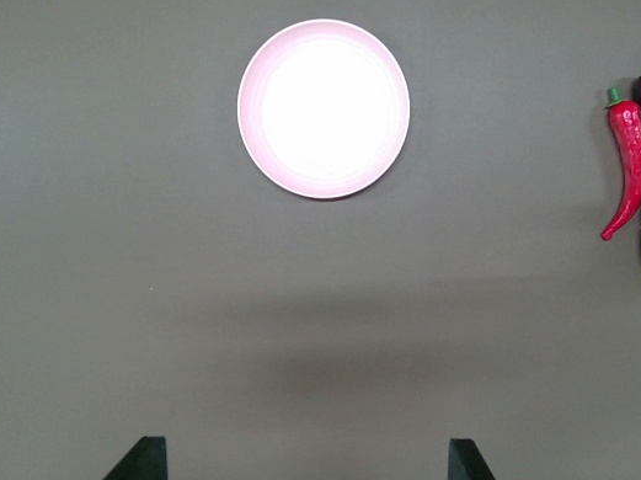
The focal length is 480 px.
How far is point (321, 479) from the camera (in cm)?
63.2
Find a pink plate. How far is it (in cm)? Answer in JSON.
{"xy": [324, 97], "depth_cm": 55.3}
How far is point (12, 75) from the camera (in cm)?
56.3
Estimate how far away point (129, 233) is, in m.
0.590
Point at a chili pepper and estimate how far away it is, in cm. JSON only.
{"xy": [626, 124], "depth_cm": 53.3}
